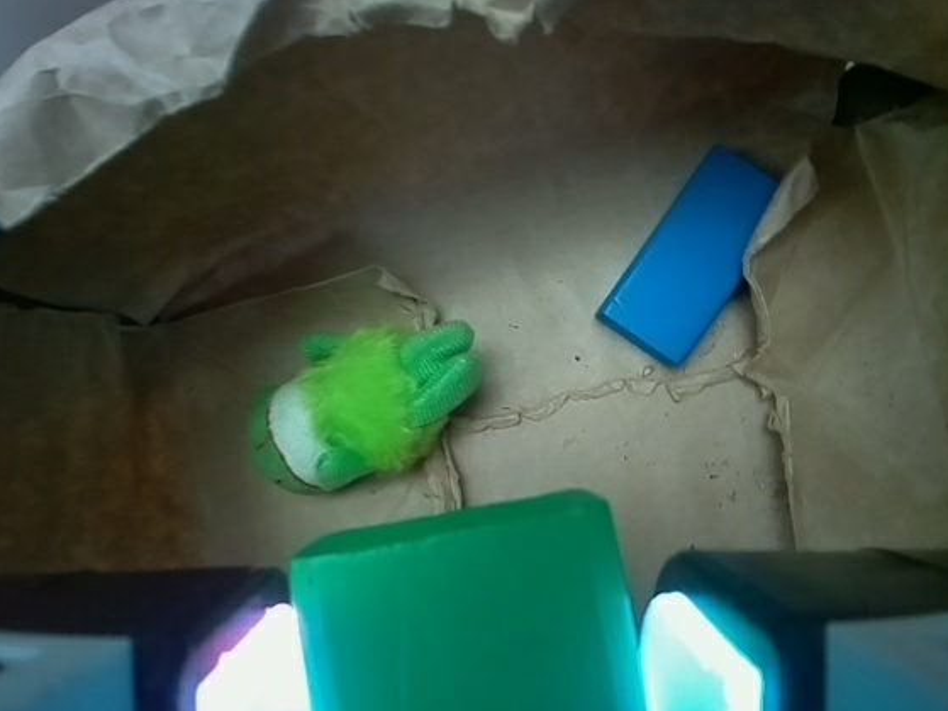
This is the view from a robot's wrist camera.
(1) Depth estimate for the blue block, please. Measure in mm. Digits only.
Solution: 179
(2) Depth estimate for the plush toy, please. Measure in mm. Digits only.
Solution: 165
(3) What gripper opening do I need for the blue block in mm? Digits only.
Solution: 32
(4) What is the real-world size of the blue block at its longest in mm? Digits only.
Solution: 72
